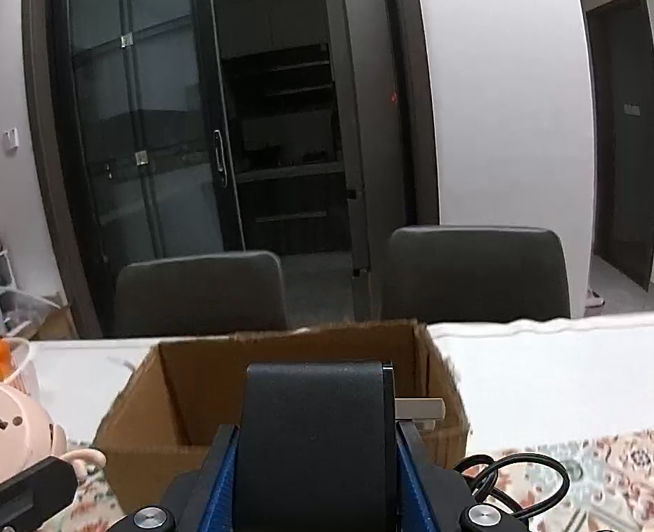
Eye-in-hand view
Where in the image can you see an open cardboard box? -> <197, 396>
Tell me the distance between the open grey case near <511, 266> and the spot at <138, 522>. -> I don't see the open grey case anywhere in the frame.
